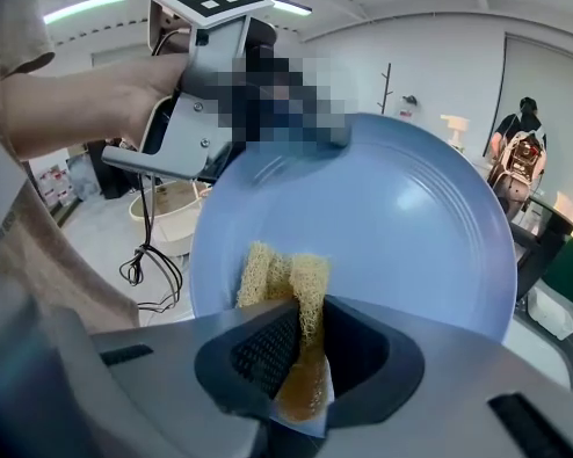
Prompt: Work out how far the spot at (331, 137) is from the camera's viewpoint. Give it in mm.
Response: 135 millimeters.

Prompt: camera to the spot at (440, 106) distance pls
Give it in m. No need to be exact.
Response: 1.44 meters.

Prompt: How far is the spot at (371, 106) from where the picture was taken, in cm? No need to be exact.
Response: 227 centimeters.

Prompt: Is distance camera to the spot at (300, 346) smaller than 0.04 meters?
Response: No.

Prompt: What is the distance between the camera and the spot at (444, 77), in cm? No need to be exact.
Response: 120 centimeters.

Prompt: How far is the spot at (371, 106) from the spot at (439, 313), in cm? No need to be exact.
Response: 329 centimeters.

